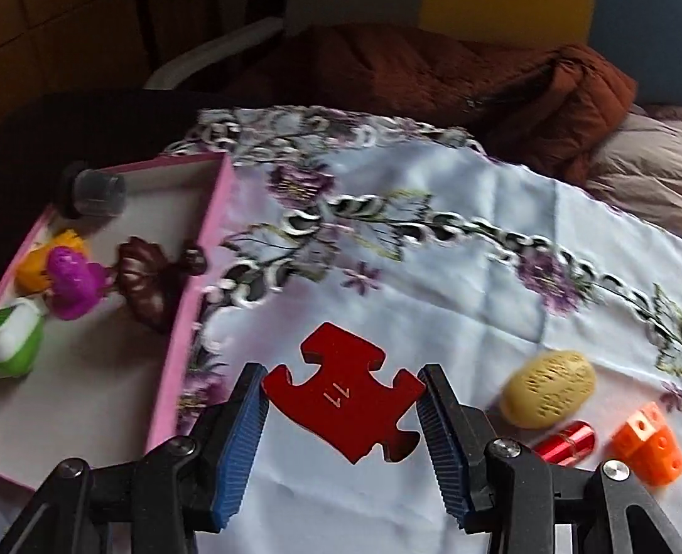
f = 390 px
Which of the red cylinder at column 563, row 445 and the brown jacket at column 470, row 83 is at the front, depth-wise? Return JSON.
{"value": "red cylinder"}
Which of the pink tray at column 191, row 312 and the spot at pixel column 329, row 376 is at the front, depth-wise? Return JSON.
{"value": "spot at pixel column 329, row 376"}
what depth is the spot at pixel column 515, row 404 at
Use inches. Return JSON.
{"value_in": 7.7}
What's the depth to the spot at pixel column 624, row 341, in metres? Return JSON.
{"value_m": 0.241}
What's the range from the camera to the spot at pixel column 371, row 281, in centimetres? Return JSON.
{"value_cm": 26.9}
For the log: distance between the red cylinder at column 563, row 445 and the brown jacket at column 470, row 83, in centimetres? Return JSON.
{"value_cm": 56.4}
